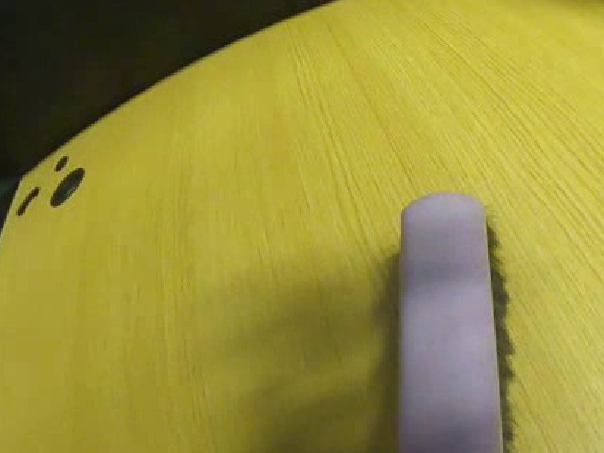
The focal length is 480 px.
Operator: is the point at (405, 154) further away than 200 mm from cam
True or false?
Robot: true
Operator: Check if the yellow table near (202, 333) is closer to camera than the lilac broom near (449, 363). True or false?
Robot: false
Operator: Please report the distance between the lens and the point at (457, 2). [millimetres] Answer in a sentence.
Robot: The estimated depth of the point at (457, 2) from the camera is 392 mm.
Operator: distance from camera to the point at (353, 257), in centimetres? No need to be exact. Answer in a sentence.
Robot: The point at (353, 257) sits 24 cm from the camera.
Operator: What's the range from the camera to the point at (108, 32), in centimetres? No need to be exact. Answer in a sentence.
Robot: Relative to the camera, the point at (108, 32) sits at a depth of 40 cm.
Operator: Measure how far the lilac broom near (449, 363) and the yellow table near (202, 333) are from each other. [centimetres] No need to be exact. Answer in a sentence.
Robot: The 3D distance between the lilac broom near (449, 363) and the yellow table near (202, 333) comes to 16 cm.
